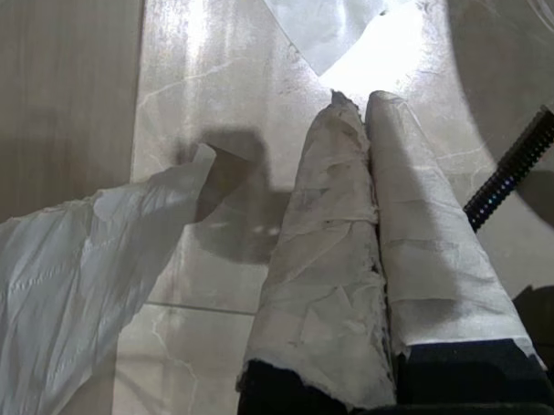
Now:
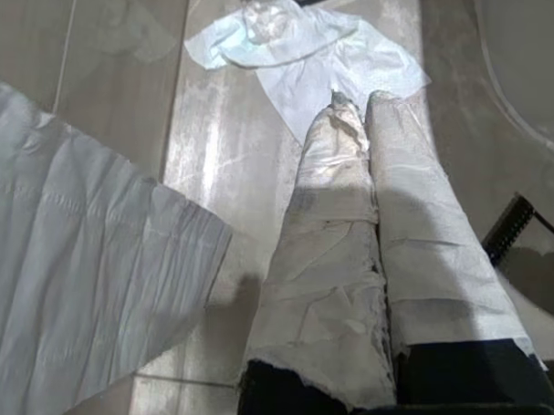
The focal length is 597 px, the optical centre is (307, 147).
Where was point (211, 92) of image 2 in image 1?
out of view
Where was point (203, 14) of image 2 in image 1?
out of view
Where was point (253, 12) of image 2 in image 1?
out of view
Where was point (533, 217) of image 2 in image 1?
out of view
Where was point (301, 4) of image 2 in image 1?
out of view
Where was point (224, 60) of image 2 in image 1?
out of view
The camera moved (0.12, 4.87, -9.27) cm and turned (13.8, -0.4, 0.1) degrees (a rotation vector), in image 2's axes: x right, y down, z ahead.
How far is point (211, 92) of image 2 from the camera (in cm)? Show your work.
Match in image 1: out of view, so can't triangulate
Depth by eye ≈ 68.7 cm
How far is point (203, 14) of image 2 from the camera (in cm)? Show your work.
Match in image 1: out of view, so can't triangulate
Depth by eye ≈ 70.6 cm
